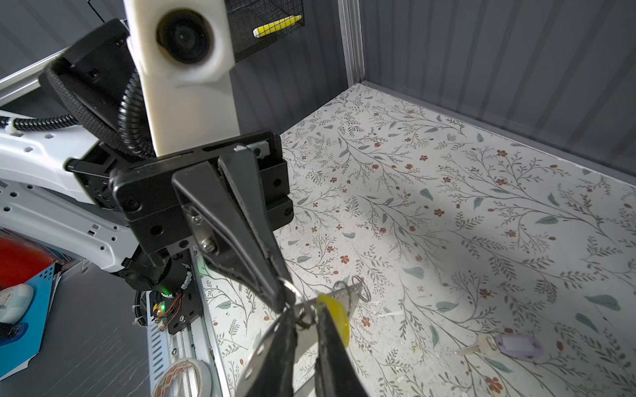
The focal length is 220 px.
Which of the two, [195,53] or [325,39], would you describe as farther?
[325,39]

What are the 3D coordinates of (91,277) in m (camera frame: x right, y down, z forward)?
(-0.576, 0.206, 0.592)

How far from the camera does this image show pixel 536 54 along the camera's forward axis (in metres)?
0.409

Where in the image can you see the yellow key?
(335, 320)

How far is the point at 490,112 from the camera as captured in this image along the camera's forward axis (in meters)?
0.531

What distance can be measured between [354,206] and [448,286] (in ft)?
0.706

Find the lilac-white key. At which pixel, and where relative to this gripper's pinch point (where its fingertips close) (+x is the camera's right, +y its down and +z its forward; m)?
[516, 345], offset (0.273, 0.133, 0.196)

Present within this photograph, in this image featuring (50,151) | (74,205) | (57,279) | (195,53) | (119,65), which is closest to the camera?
(195,53)

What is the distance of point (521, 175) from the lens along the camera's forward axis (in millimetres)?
427

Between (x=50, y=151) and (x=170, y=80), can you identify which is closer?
(x=170, y=80)

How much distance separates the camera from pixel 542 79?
0.420 m

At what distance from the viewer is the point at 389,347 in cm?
32.9

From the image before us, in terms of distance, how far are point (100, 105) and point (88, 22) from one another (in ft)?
1.606

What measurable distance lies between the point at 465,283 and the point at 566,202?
0.738ft

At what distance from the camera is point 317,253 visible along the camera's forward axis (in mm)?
451

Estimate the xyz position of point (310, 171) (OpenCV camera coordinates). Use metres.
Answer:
(0.007, -0.059, 0.599)

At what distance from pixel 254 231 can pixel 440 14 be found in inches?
25.60

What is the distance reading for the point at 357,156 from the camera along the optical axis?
58.2cm

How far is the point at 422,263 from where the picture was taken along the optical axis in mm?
384
